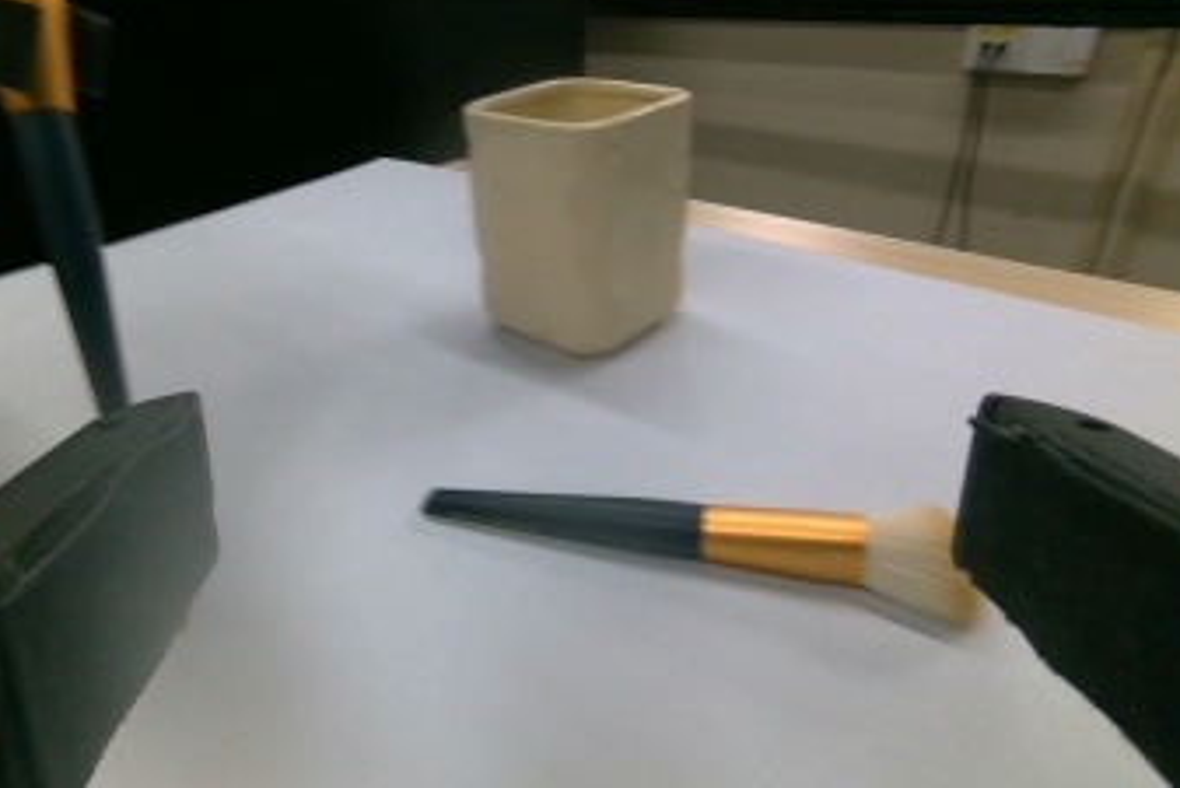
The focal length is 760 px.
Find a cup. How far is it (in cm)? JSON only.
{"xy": [579, 141], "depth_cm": 29.6}
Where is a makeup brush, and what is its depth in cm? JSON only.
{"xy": [884, 551], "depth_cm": 21.4}
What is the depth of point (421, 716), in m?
0.201
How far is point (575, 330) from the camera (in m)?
0.341
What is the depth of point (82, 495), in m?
0.065
